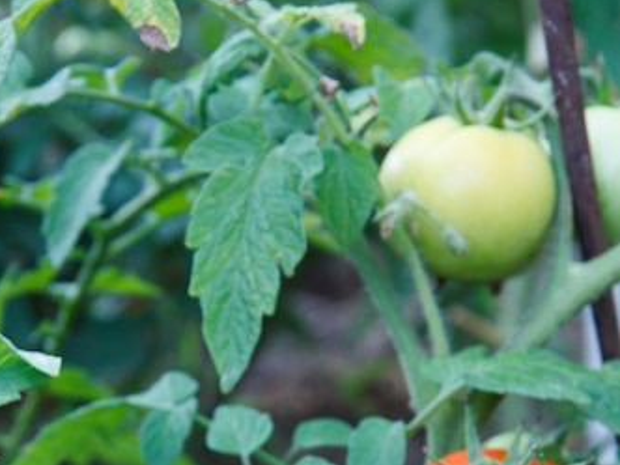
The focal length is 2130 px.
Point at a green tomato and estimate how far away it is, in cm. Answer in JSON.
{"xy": [473, 197], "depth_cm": 75.4}
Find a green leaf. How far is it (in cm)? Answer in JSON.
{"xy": [245, 232], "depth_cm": 72.1}
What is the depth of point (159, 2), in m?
0.705
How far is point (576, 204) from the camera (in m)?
0.779
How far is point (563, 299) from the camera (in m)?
0.787
